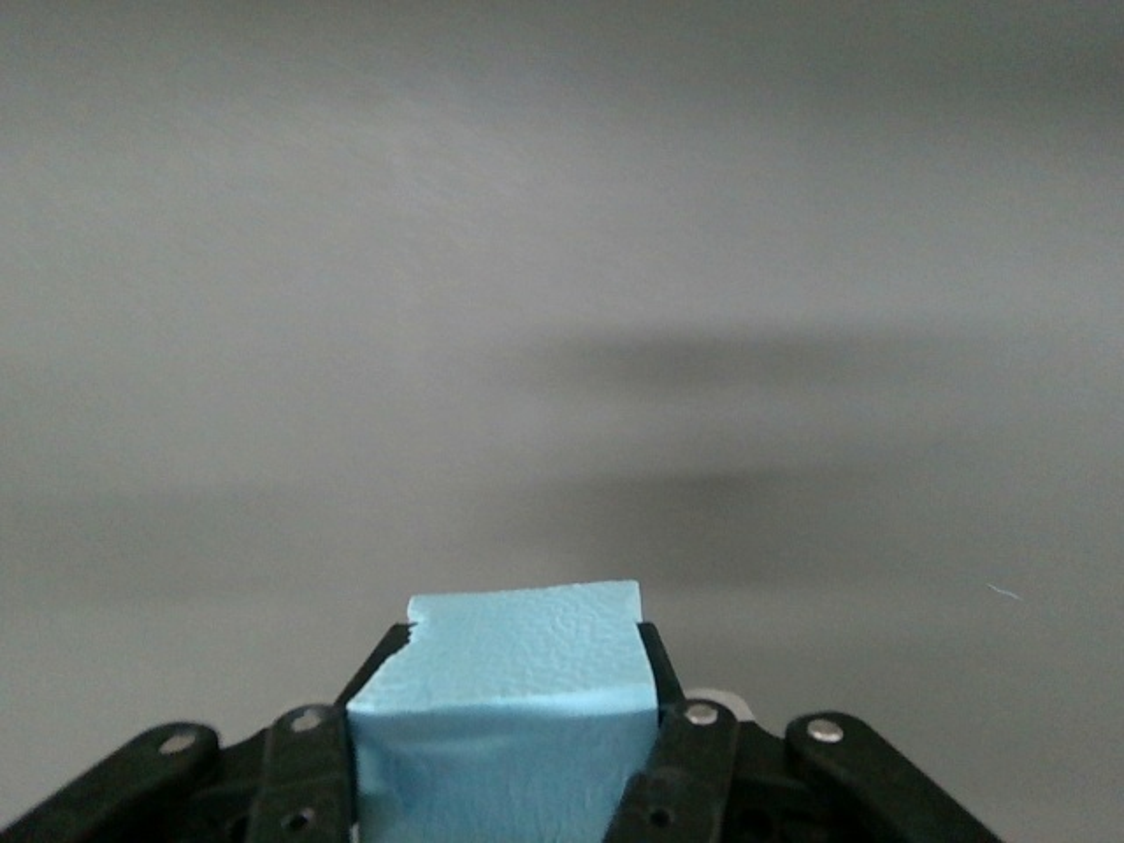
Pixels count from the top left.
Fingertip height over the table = 223 millimetres
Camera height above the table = 366 millimetres
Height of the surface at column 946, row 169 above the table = 0 millimetres
